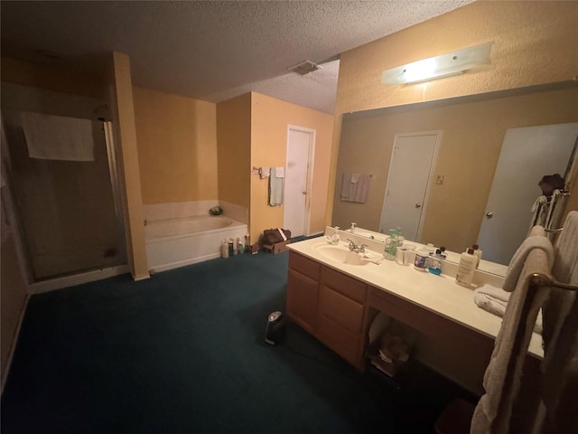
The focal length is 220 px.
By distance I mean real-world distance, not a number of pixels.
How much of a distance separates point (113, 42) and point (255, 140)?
1.76m

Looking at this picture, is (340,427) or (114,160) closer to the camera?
(340,427)

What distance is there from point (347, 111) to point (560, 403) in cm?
198

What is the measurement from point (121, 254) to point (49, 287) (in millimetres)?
686

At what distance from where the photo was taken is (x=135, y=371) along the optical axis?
149cm

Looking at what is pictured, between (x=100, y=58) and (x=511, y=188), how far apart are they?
12.1ft

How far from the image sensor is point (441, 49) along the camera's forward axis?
4.68 feet

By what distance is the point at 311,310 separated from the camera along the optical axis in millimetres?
1774

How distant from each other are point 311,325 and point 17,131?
352cm

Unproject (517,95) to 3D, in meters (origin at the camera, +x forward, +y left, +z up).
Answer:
(1.20, -1.26, 0.67)

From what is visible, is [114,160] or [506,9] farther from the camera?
[114,160]

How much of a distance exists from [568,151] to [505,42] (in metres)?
0.68

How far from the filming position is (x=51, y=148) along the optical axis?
2229 millimetres

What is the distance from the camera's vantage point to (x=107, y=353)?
1.61 m

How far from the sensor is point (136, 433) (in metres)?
1.14

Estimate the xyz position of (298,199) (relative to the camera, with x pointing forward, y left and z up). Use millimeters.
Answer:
(4273, -187, 347)

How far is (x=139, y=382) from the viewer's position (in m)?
1.42

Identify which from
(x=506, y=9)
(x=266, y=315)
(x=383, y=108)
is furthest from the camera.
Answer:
(x=266, y=315)

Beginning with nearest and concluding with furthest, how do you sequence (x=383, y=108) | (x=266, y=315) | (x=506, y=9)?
1. (x=506, y=9)
2. (x=383, y=108)
3. (x=266, y=315)

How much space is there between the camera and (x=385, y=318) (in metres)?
1.61

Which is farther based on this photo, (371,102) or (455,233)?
(371,102)

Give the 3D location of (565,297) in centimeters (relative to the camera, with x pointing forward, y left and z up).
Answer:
(54, -69, -20)

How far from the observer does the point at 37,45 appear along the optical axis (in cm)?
199
